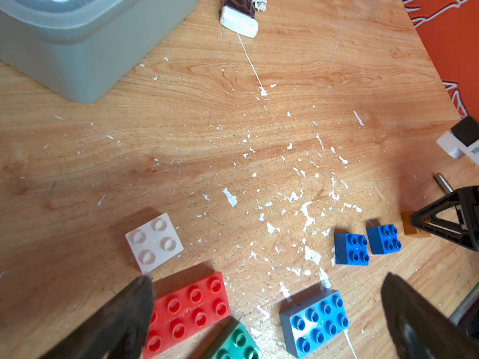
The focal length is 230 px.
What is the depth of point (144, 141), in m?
0.219
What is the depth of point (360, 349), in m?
0.249
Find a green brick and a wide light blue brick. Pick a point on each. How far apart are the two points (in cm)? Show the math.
Green brick: pixel (234, 350), depth ≈ 18.1 cm
Wide light blue brick: pixel (314, 320), depth ≈ 21.5 cm
Difference in the image plane ≈ 7.0 cm
Depth difference = 21.5 − 18.1 = 3.4 cm
Straight-line distance = √(difference in the image plane² + depth difference²) = √(7.0² + 3.4²) = 7.8 cm
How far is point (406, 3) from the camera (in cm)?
70.0
